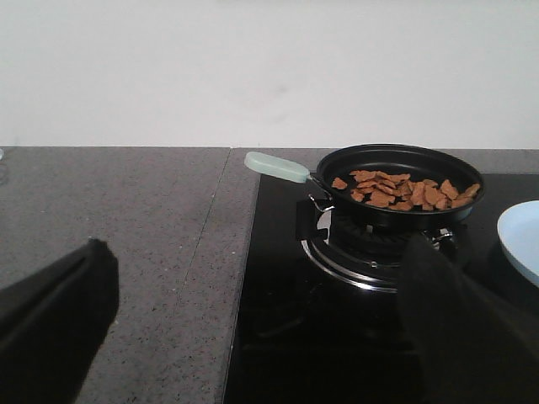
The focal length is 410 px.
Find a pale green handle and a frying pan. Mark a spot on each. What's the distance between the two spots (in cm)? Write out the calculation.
Pale green handle: pixel (263, 163), depth ≈ 38.4 cm
Frying pan: pixel (422, 163), depth ≈ 48.7 cm
Gap in the image plane ≈ 18.5 cm
Depth gap = 48.7 - 38.4 = 10.3 cm
Distance = √(gap in the image plane² + depth gap²) = √(18.5² + 10.3²) = 21.2 cm
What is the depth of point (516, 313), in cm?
7.3
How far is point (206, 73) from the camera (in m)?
0.66
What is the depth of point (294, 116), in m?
0.69
